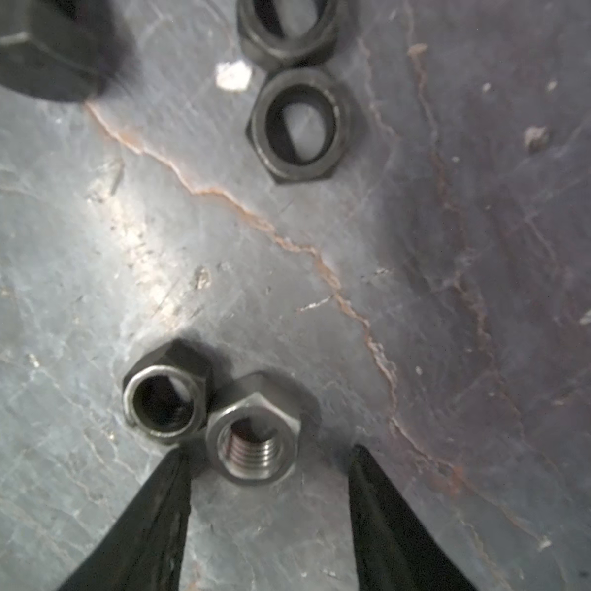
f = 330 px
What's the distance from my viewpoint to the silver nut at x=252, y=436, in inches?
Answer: 3.7
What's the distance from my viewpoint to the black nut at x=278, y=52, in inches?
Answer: 2.6
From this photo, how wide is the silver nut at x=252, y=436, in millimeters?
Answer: 23
